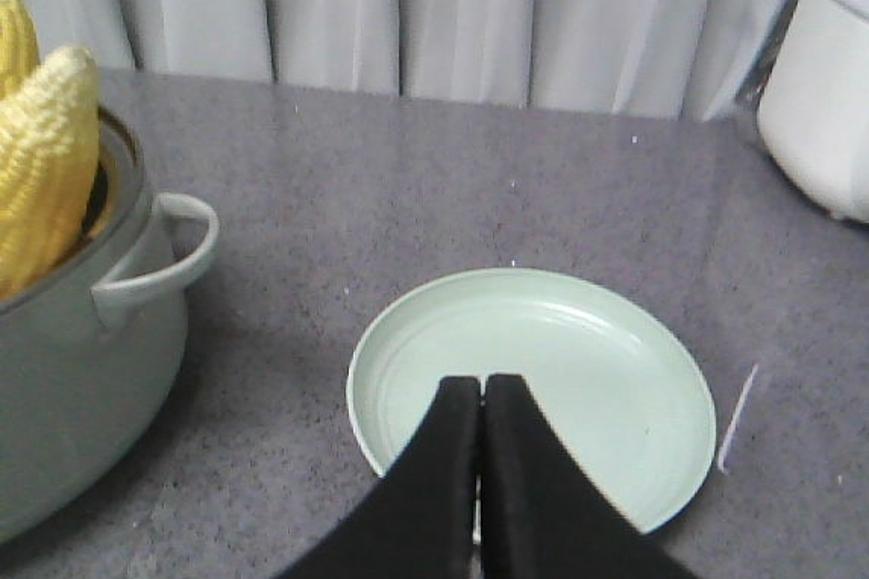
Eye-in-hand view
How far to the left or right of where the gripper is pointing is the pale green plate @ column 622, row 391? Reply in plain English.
8.3 cm right or so.
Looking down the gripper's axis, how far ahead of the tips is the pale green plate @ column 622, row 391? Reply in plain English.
Estimated 28.0 cm.
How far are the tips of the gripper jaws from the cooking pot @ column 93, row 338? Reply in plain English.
Close to 25.9 cm.
